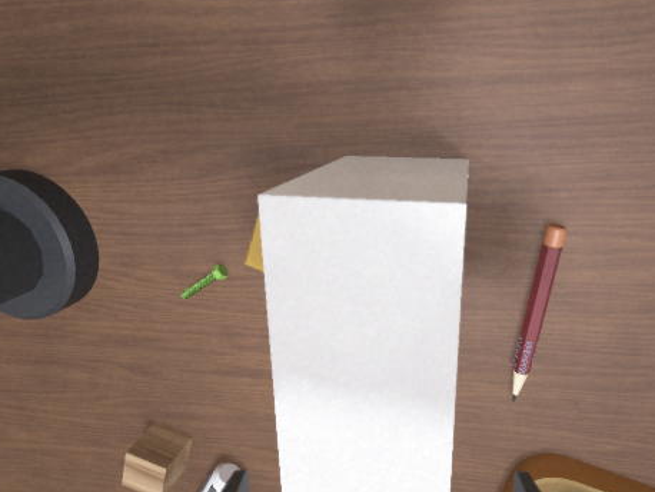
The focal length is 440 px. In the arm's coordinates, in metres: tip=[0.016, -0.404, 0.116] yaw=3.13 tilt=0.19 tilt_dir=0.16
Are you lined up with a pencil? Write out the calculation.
Pencil: at (538, 303)
Going straight down, the gripper lands at: (398, 415)
Offset right in the image ≈ 0.056 m
Offset up in the image ≈ 0.004 m
Image right, in the arm's axes = (cos(yaw), sin(yaw)) = (cos(3.13), sin(3.13)) = (-1.000, 0.012)
Image up, in the arm's axes = (-sin(yaw), cos(yaw)) = (-0.012, -1.000)
Move = offset right · image right + offset up · image up = 0.056 · (-1.000, 0.012) + 0.004 · (-0.012, -1.000) = (-0.056, -0.003) m
New position = tip + move = (0.016, -0.404) + (-0.056, -0.003) = (-0.040, -0.407) m
Distance to move = √((-0.056)² + (-0.003)²) = 0.056 m
Lined up (within 0.02 m)? 0.056 ≥ 0.02, so no
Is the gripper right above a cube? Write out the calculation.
Cube: at (156, 461)
Going straight down, the gripper lands at: (398, 415)
Offset right in the image ≈ -0.162 m
Offset up in the image ≈ -0.118 m
Image right, in the arm's axes = (cos(yaw), sin(yaw)) = (cos(3.13), sin(3.13)) = (-1.000, 0.012)
Image up, in the arm's axes = (-sin(yaw), cos(yaw)) = (-0.012, -1.000)
Move = offset right · image right + offset up · image up = -0.162 · (-1.000, 0.012) + (-0.118) · (-0.012, -1.000) = (0.163, 0.116) m
New position = tip + move = (0.016, -0.404) + (0.163, 0.116) = (0.179, -0.288) m
Distance to move = √(0.163² + 0.116²) = 0.200 m
Lined up (within 0.02 m)? 0.200 ≥ 0.02, so no
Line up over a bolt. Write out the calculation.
Bolt: at (206, 281)
Going straight down, the gripper lands at: (398, 415)
Offset right in the image ≈ -0.126 m
Offset up in the image ≈ -0.001 m
Image right, in the arm's axes = (cos(yaw), sin(yaw)) = (cos(3.13), sin(3.13)) = (-1.000, 0.012)
Image up, in the arm's axes = (-sin(yaw), cos(yaw)) = (-0.012, -1.000)
Move = offset right · image right + offset up · image up = -0.126 · (-1.000, 0.012) + (-0.001) · (-0.012, -1.000) = (0.126, -0.001) m
New position = tip + move = (0.016, -0.404) + (0.126, -0.001) = (0.142, -0.405) m
Distance to move = √(0.126² + (-0.001)²) = 0.126 m
Already lined up (within 0.02 m)? 0.126 ≥ 0.02, so no
